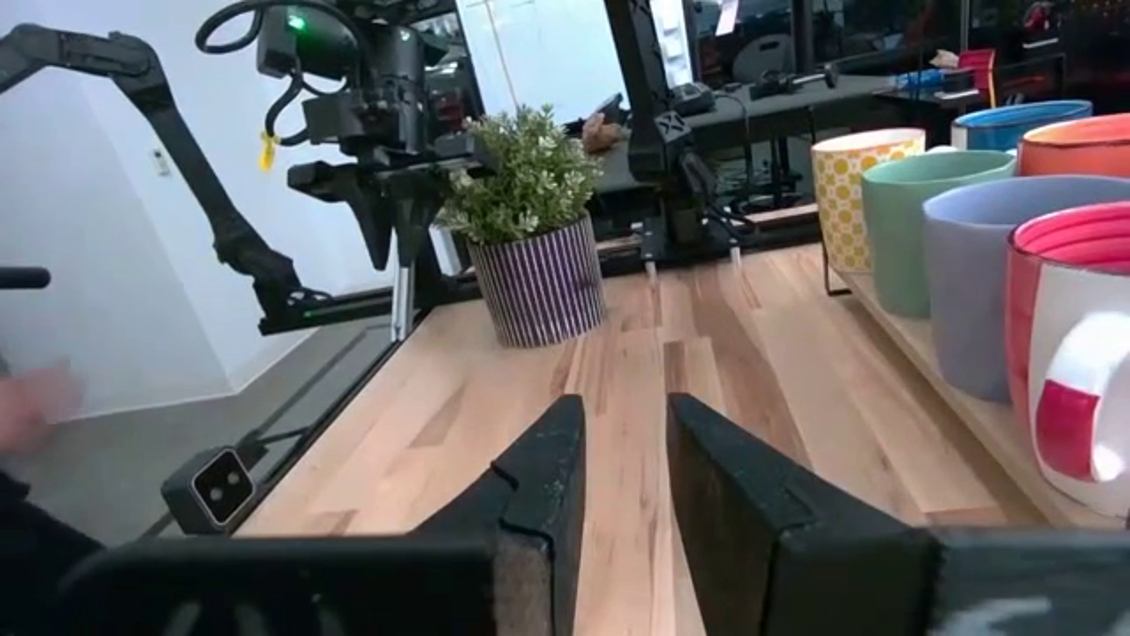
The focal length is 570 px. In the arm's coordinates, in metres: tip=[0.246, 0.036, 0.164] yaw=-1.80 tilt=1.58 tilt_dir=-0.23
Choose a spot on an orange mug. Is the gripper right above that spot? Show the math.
Orange mug: at (1081, 147)
Spot straight below the gripper: below the picture
Error right in the picture ≈ 0.277 m
Error up in the picture ≈ 0.240 m
Picture right, in the arm's axes = (cos(yaw), sin(yaw)) = (cos(-1.80), sin(-1.80)) = (-0.227, -0.974)
Picture up, in the arm's axes = (-sin(yaw), cos(yaw)) = (0.974, -0.227)
Move = error right · picture right + error up · picture up = 0.277 · (-0.227, -0.974) + 0.240 · (0.974, -0.227) = (0.171, -0.324) m
New position = tip + move = (0.246, 0.036) + (0.171, -0.324) = (0.417, -0.288) m
Distance to move = √(0.171² + (-0.324)²) = 0.366 m
Lined up (within 0.02 m)? 0.366 ≥ 0.02, so no
